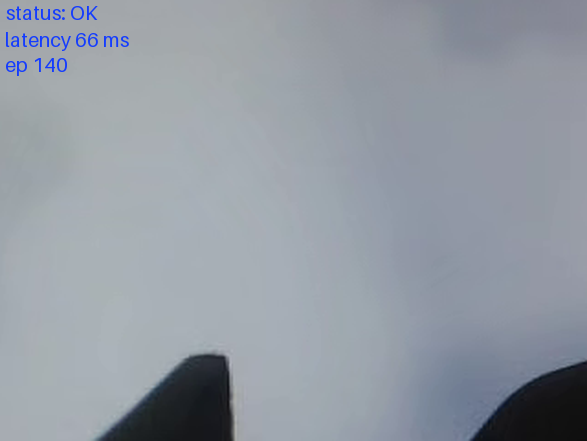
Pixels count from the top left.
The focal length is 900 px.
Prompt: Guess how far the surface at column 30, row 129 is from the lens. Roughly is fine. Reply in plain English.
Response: 34 centimetres from the camera.

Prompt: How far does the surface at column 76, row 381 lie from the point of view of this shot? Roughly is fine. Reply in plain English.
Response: Its depth is about 34 centimetres.

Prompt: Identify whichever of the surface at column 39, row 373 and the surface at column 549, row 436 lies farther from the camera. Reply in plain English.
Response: Farther: the surface at column 549, row 436

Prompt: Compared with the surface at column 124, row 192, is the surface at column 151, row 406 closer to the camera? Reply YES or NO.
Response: YES.

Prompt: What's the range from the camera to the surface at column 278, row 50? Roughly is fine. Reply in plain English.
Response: Estimated at 34 centimetres.

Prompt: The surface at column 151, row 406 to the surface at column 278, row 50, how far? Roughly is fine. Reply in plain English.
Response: About 25 centimetres apart.

